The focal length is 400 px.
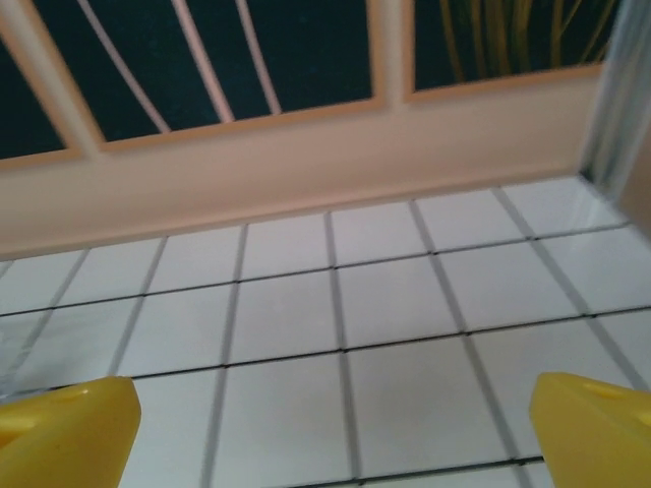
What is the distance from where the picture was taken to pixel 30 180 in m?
0.474

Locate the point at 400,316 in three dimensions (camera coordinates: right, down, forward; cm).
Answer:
(6.5, 5.9, 34.6)

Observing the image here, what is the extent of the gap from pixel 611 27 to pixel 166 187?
1.703 ft

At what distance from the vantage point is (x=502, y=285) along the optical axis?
35.7cm

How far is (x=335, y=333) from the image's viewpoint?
13.48 inches

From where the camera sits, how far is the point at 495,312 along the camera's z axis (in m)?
0.335

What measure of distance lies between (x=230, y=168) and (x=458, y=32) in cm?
28.7

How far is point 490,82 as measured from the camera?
0.437 meters

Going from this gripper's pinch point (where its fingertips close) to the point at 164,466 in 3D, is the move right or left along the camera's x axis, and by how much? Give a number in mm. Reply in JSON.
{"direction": "left", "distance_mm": 114}

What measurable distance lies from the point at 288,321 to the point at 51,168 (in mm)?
346

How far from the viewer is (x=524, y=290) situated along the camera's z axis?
0.350 metres

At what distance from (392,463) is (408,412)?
3.7 cm

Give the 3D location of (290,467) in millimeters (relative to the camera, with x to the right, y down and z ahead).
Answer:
(-23, 145, 264)

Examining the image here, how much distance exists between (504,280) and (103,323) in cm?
38.2

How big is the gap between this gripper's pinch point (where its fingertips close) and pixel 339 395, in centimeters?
21.8

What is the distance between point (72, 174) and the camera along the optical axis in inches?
18.58

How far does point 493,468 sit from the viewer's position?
0.808 feet

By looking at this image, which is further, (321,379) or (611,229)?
(611,229)

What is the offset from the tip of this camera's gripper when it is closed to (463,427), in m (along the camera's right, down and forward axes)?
(0.091, 0.086, 0.175)

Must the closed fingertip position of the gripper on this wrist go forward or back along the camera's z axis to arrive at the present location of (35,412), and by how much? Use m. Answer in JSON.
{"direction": "back", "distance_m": 0.020}

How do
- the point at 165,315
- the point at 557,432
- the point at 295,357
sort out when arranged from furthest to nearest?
the point at 165,315 > the point at 295,357 > the point at 557,432

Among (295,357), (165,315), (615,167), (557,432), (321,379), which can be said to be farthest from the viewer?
(615,167)

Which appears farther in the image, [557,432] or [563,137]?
[563,137]

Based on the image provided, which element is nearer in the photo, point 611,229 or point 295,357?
point 295,357

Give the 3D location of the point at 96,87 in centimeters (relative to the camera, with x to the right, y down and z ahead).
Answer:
(-23.8, -16.7, 41.4)

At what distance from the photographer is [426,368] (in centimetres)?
30.5

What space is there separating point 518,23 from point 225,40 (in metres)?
0.295
